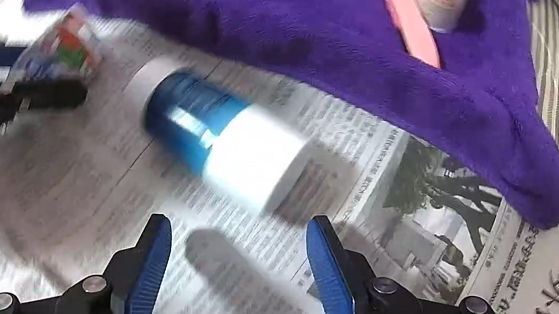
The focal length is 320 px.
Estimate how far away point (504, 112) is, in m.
0.090
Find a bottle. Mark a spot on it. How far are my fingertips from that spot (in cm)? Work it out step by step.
Where the fingertips would meet: at (240, 228), depth: about 12.9 cm
Bottle: at (226, 139), depth: about 10.9 cm
Ahead = object depth - fingertip depth = 10.9 - 12.9 = -2.0 cm
Right of the fingertips: about -0.5 cm
Down from the fingertips: about -3.7 cm
Distance = sqrt(ahead^2 + right^2 + down^2) = sqrt((-2.0)^2 + (-0.5)^2 + (-3.7)^2) = 4.2 cm
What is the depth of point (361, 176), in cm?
13.0
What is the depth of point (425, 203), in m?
0.119
